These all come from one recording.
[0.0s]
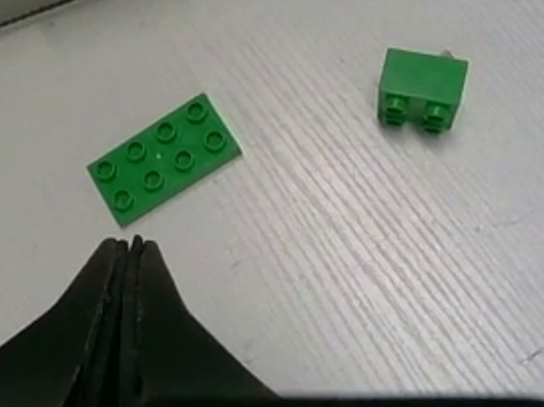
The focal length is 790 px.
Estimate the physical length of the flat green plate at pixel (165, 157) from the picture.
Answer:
2.5 inches, roughly.
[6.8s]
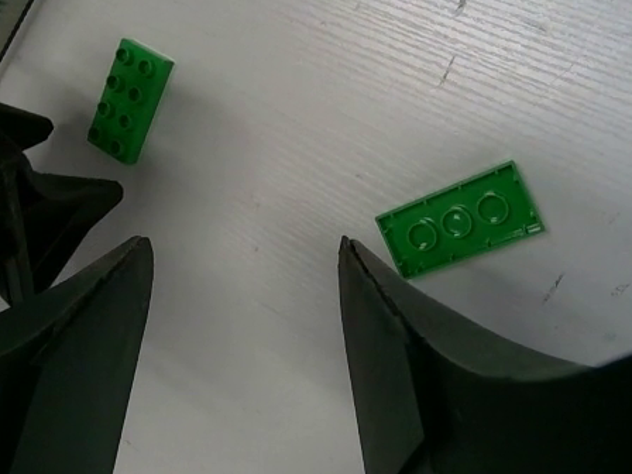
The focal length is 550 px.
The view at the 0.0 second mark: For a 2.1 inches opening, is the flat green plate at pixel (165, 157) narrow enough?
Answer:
Yep
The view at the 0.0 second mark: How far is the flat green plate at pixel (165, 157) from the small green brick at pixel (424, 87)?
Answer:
It comes to 4.5 inches.
